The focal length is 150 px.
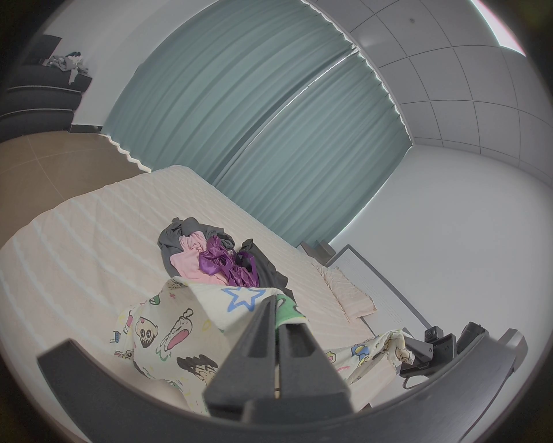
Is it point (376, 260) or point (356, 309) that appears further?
point (376, 260)

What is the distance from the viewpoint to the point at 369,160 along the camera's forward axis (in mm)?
1738

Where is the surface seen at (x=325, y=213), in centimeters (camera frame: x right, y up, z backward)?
(66.2, 10.4, -193.5)

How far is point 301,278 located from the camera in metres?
1.020

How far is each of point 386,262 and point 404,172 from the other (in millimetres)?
1397

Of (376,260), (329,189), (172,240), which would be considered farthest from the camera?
(329,189)

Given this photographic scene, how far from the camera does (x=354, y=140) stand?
1.592 metres

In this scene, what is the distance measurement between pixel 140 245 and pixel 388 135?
2717 mm

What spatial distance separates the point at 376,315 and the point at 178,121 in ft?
8.843

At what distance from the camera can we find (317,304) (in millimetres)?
833

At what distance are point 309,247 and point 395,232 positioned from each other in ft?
3.759

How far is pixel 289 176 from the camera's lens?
1632 mm

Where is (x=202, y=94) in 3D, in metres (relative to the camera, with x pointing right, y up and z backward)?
(-0.720, 1.254, -1.105)

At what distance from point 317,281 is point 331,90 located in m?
2.017

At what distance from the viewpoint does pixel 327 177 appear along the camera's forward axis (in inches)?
67.89

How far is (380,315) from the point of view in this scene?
1.058 meters

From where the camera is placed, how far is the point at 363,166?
5.758 feet

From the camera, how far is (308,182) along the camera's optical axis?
5.595 ft

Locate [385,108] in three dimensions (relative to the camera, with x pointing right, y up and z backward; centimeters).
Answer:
(153.4, 158.1, -146.3)

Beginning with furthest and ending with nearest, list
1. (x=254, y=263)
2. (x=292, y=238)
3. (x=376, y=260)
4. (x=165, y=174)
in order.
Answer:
1. (x=292, y=238)
2. (x=376, y=260)
3. (x=165, y=174)
4. (x=254, y=263)

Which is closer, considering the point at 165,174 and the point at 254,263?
the point at 254,263

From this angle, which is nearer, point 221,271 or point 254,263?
point 221,271

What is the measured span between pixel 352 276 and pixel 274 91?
216.6 centimetres
